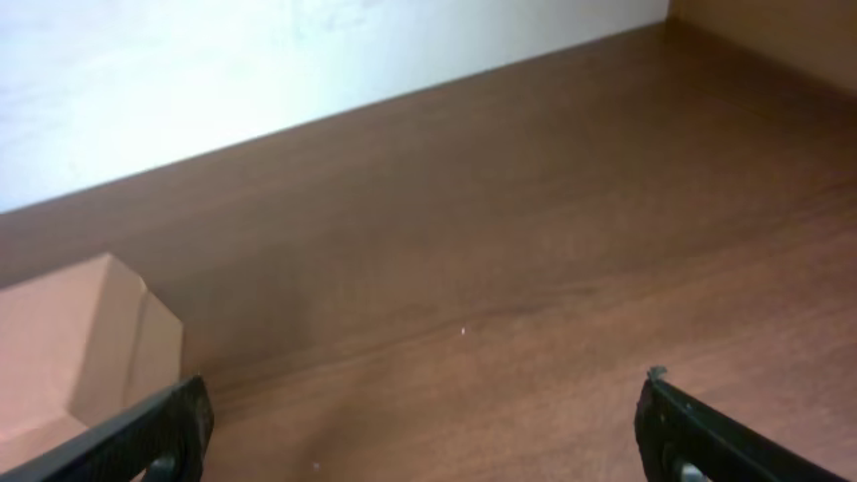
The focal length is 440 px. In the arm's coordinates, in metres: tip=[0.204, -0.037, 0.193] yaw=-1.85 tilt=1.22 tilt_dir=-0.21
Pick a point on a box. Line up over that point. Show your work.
Box: pixel (90, 332)
Spot straight below the gripper: below the image
Error right in the image ≈ -0.239 m
Error up in the image ≈ 0.109 m
Image right, in the arm's axes = (cos(yaw), sin(yaw)) = (cos(-1.85), sin(-1.85)) = (-0.276, -0.961)
Image up, in the arm's axes = (-sin(yaw), cos(yaw)) = (0.961, -0.276)
Move = error right × image right + error up × image up = -0.239 × (-0.276, -0.961) + 0.109 × (0.961, -0.276) = (0.171, 0.200) m
New position = tip + move = (0.204, -0.037) + (0.171, 0.200) = (0.375, 0.163) m
Distance to move = √(0.171² + 0.200²) = 0.263 m
Lined up already (within 0.02 m)? 0.263 ≥ 0.02, so no
